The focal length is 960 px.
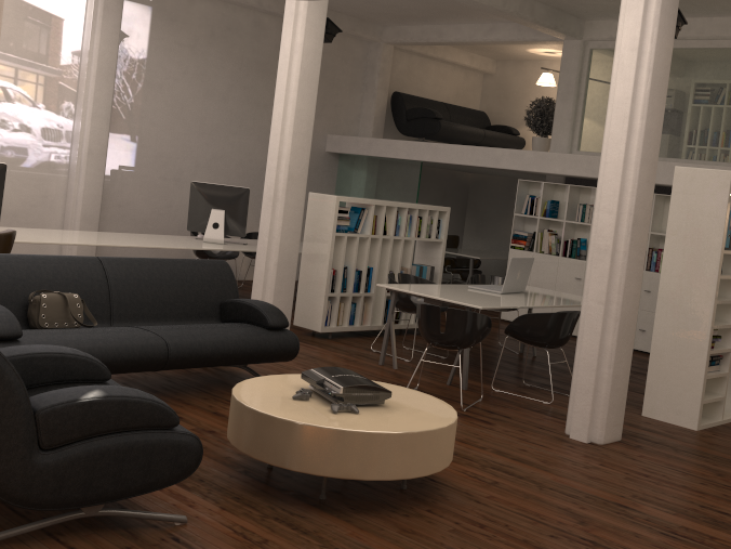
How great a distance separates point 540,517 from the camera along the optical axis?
21.8ft

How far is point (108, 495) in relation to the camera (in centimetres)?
541

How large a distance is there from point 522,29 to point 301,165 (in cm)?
691

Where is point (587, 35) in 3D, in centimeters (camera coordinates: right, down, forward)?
(381, -409, 1614)

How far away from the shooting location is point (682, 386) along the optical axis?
1002cm

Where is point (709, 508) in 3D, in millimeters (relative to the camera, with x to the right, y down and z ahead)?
(2615, 1770, 7299)

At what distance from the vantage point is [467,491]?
705cm

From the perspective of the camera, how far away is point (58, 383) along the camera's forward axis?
6.35 m

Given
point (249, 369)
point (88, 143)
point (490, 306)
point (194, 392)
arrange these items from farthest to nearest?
point (88, 143), point (490, 306), point (249, 369), point (194, 392)

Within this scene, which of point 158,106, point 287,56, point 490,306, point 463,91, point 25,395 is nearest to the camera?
point 25,395

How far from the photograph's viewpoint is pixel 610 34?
1583cm

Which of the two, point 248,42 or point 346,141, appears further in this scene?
point 346,141

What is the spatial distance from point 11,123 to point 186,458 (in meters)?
10.5

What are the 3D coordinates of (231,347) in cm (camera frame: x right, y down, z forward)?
(-122, 66, 891)

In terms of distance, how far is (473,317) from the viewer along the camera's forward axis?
9.57m

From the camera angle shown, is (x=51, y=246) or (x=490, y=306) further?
(x=51, y=246)

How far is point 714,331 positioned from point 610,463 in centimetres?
261

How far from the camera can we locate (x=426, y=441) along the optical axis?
639 cm

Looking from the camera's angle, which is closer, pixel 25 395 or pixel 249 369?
pixel 25 395

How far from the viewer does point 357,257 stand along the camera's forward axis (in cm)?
1315

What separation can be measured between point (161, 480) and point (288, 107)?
23.2 feet

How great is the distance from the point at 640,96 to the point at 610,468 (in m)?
3.29

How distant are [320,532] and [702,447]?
189 inches
